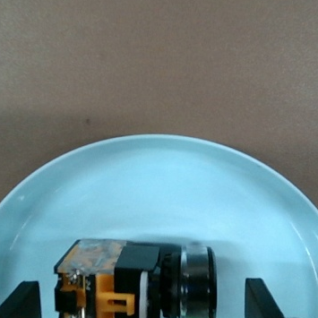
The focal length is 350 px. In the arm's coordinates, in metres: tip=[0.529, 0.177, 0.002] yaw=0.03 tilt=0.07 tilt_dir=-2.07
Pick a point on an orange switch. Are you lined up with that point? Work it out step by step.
Orange switch: at (132, 287)
Going straight down, the gripper lands at: (144, 286)
Gap right in the picture ≈ -0.002 m
Gap up in the picture ≈ 0.013 m
Picture right, in the arm's axes = (cos(yaw), sin(yaw)) = (cos(0.03), sin(0.03)) = (1.000, 0.030)
Picture up, in the arm's axes = (-sin(yaw), cos(yaw)) = (-0.030, 1.000)
Move = gap right · picture right + gap up · picture up = -0.002 · (1.000, 0.030) + 0.013 · (-0.030, 1.000) = (-0.002, 0.013) m
Goal = tip + move = (0.529, 0.177) + (-0.002, 0.013) = (0.527, 0.190) m
Length of the move = √((-0.002)² + 0.013²) = 0.013 m
Lined up (within 0.02 m)? 0.013 < 0.02, so yes
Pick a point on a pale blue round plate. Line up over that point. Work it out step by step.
Pale blue round plate: at (156, 178)
Going straight down, the gripper lands at: (144, 286)
Gap right in the picture ≈ 0.006 m
Gap up in the picture ≈ 0.050 m
Picture right, in the arm's axes = (cos(yaw), sin(yaw)) = (cos(0.03), sin(0.03)) = (1.000, 0.030)
Picture up, in the arm's axes = (-sin(yaw), cos(yaw)) = (-0.030, 1.000)
Move = gap right · picture right + gap up · picture up = 0.006 · (1.000, 0.030) + 0.050 · (-0.030, 1.000) = (0.005, 0.050) m
Goal = tip + move = (0.529, 0.177) + (0.005, 0.050) = (0.534, 0.227) m
Length of the move = √(0.005² + 0.050²) = 0.050 m
Lined up before the move (within 0.02 m)? 0.050 ≥ 0.02, so no
